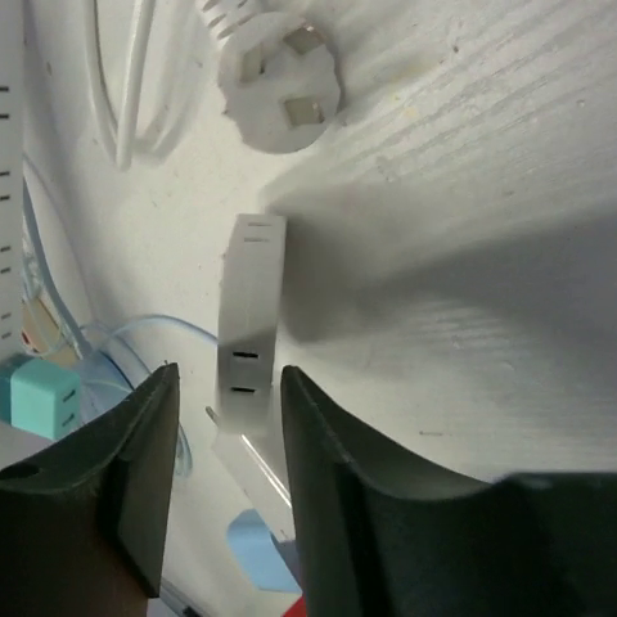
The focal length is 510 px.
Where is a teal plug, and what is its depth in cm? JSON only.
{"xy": [39, 392], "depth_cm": 28.8}
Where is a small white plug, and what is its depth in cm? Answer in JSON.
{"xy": [279, 84], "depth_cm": 13.2}
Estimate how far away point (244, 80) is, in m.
0.130
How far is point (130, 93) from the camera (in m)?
0.200
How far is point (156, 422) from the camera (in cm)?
10.3
